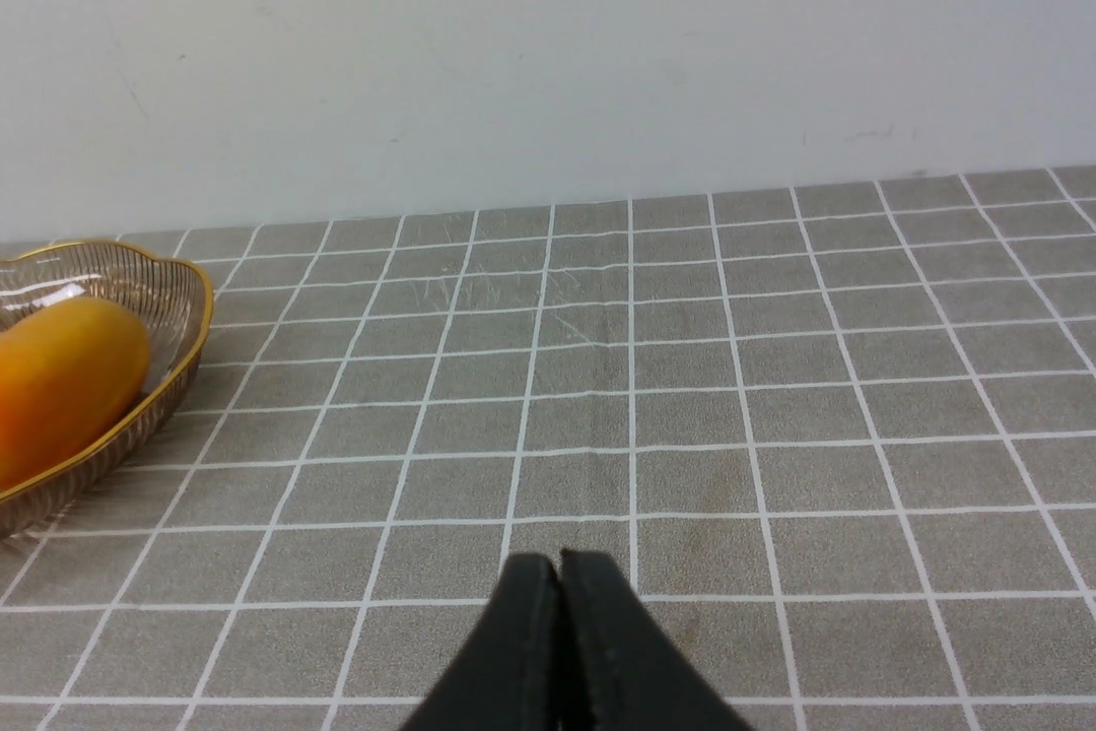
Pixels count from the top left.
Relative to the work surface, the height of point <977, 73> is 63 mm.
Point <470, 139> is 45 mm above the work surface.
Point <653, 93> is 65 mm above the work surface.
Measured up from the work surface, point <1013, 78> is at 58 mm.
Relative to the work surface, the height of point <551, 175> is 19 mm.
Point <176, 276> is 30 mm above the work surface.
